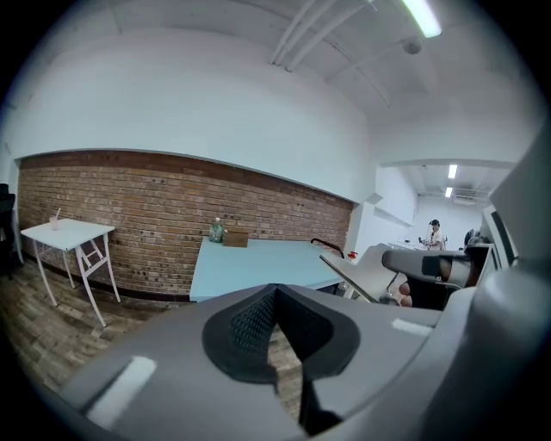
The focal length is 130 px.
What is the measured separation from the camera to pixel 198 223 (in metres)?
1.07

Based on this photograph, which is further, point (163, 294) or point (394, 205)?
point (394, 205)

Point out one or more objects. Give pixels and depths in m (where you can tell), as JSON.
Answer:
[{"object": "green bottle", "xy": [217, 232], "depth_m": 0.978}, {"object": "brown box", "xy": [234, 239], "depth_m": 0.978}, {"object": "plate", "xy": [357, 275]}]

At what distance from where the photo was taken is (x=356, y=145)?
1608mm

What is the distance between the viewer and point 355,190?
1717 mm

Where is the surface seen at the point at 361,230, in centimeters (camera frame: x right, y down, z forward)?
(137.7, 16.9, 184.6)

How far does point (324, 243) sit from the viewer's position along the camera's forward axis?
4.472 feet

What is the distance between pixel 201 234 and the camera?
42.79 inches

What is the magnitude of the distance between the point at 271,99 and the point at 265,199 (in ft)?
3.35

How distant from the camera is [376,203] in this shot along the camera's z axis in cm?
204.0

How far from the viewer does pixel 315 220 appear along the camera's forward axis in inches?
64.31

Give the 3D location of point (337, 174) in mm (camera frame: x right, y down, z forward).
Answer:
(802, -579, 1506)

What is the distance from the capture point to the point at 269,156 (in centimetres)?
110.3

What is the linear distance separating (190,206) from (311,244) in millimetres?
1331

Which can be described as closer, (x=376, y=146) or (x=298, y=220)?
(x=298, y=220)

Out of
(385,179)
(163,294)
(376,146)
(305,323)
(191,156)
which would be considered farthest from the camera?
(385,179)

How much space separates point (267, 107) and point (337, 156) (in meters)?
1.02

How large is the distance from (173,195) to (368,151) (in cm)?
277.4
